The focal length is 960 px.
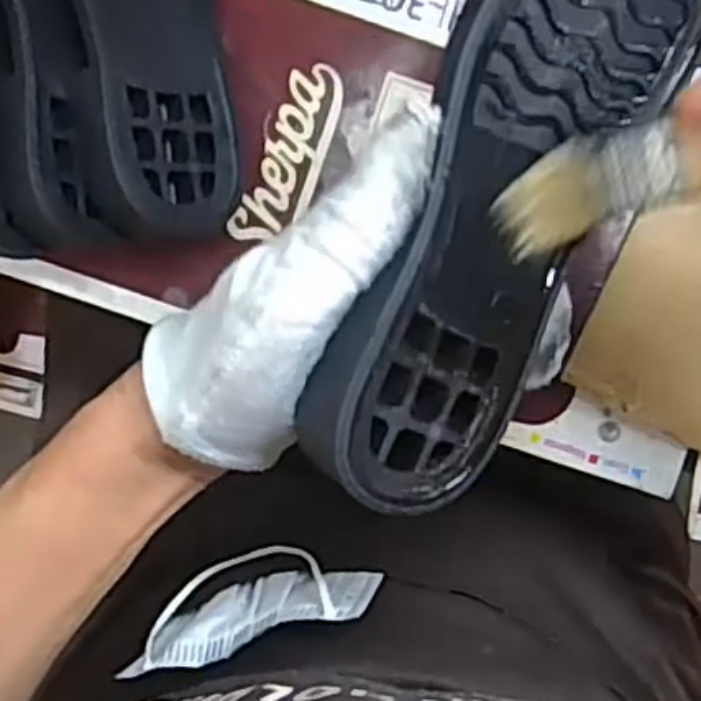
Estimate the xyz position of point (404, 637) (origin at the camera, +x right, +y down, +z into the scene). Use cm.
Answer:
(2.1, 11.0, 35.9)

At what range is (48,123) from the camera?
36.7 centimetres

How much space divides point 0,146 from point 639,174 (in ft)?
0.796

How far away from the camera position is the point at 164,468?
293 millimetres

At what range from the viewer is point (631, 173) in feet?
0.814

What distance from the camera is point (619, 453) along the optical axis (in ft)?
1.275

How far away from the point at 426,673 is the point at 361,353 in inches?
6.00

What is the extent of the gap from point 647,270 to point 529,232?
0.130 m

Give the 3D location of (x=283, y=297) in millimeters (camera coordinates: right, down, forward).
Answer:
(-16, -12, 242)

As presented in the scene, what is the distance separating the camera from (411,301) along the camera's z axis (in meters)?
0.246

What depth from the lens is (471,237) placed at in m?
0.257

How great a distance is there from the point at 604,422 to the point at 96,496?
207mm

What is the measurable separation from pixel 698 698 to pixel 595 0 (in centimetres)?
34.4

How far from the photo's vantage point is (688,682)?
1.465 feet

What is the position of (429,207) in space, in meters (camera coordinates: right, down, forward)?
(0.021, -0.035, 0.243)

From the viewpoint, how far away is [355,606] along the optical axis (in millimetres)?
344

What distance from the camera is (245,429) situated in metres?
0.266
